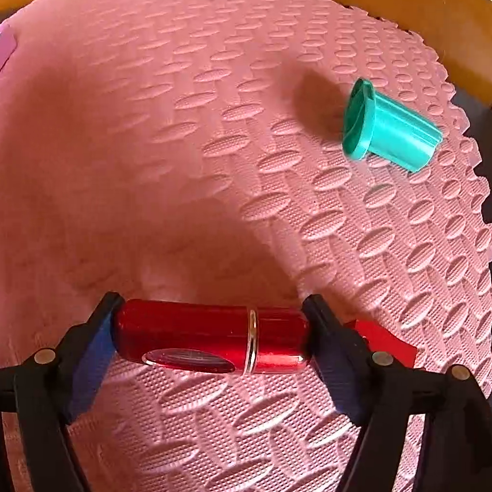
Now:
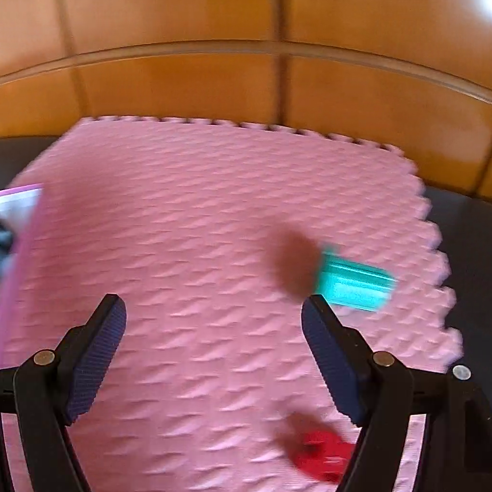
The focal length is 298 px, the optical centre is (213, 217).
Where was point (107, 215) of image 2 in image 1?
[81, 49]
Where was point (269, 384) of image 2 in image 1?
[288, 244]
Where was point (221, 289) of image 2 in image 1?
[220, 116]
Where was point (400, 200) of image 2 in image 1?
[428, 77]
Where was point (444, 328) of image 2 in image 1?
[483, 218]
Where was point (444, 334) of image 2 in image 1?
[483, 224]
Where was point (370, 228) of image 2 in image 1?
[398, 90]
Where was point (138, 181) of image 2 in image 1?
[122, 18]
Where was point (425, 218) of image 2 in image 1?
[454, 103]
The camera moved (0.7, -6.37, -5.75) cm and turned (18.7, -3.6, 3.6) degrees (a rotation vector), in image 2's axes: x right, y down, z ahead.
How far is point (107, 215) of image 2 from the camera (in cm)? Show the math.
Same point in image 1: (81, 49)
Lens distortion: too large to triangulate
Depth: about 31.9 cm
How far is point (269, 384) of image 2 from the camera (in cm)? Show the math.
Same point in image 1: (288, 244)
Lens distortion: too large to triangulate
Depth: about 18.3 cm
